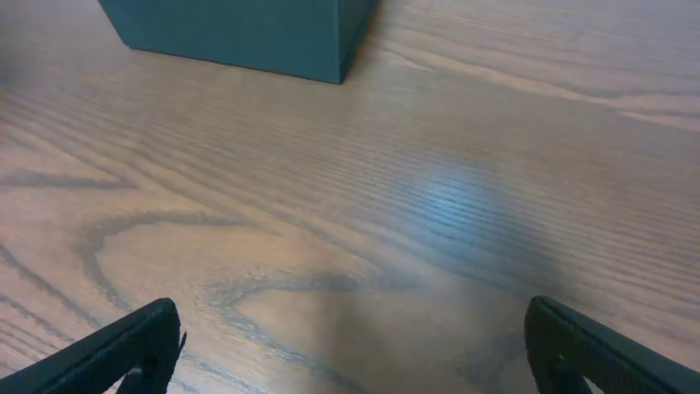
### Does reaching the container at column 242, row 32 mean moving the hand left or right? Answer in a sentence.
It's left for the container at column 242, row 32.

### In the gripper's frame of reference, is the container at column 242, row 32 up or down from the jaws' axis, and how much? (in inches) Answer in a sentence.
Move 2.9 inches up.

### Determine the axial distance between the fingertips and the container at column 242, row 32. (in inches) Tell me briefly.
Close to 8.7 inches.

